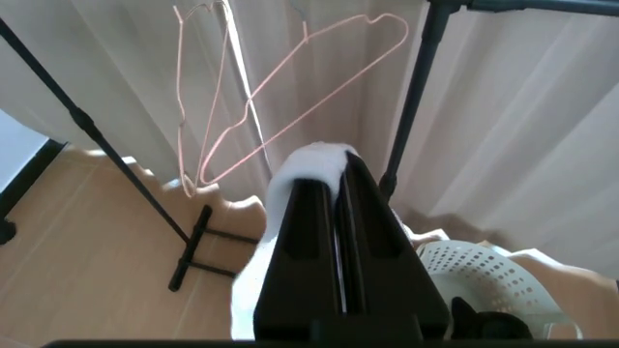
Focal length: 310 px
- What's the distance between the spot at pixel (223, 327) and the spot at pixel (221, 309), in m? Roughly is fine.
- approx. 0.07 m
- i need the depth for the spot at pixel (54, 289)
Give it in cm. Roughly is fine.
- approx. 136 cm
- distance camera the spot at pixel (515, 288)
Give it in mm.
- approx. 1044 mm
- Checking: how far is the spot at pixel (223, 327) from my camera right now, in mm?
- approx. 1245 mm
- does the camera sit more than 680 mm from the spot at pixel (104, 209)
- yes
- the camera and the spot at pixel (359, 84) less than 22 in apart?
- no
